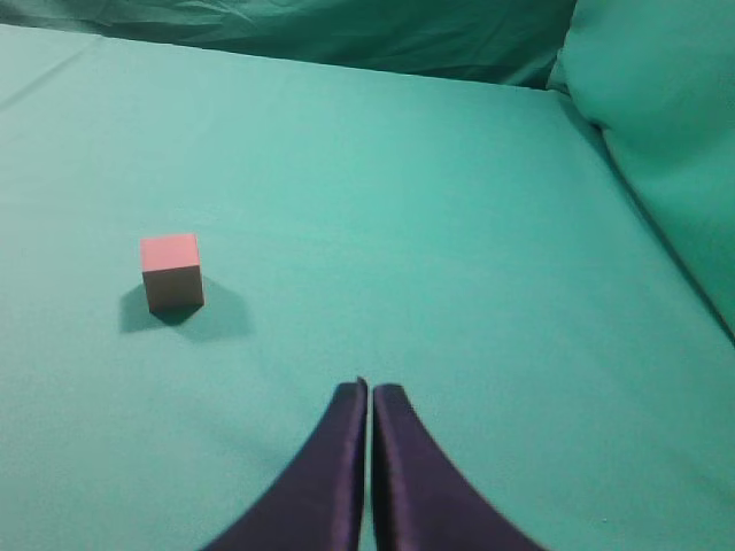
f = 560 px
### Which is farther from the spot the photo was taken from, the spot at pixel [295, 48] or the cube block near [173, 274]?
The spot at pixel [295, 48].

### between the spot at pixel [300, 216] and the spot at pixel [300, 38] which is further from camera
The spot at pixel [300, 38] is deeper.

### Taking 920 mm as the threshold, is the spot at pixel [210, 107] beyond it from the camera?
no

### The spot at pixel [456, 51] is how far from the camera? No need to be exact.
The camera is 692 mm from the spot at pixel [456, 51].

### need distance the spot at pixel [434, 316] to the cube block near [173, 274]
No need to be exact.
The distance is about 151 mm.

### Camera-to-spot at pixel [608, 486] range? No need to be exact.
It's roughly 257 mm from the lens.

### Compute the depth of the spot at pixel [434, 316] in camera coordinates. No need to be exact.
About 337 mm.

